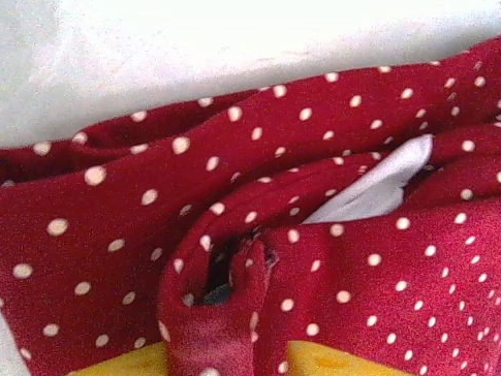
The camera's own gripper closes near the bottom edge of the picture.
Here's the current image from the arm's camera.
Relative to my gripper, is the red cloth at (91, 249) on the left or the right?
That's left.
